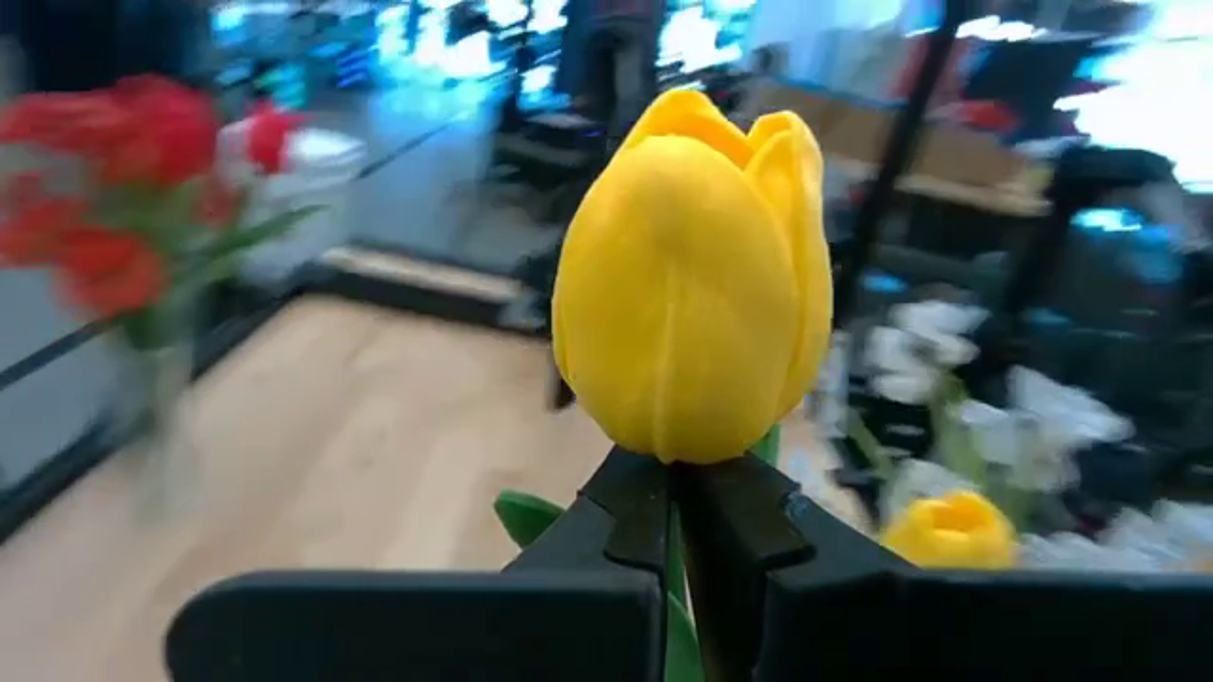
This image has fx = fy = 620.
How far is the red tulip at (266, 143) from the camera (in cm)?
43.1
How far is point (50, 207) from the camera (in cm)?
35.3
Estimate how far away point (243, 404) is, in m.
0.61
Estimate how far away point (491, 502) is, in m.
0.57
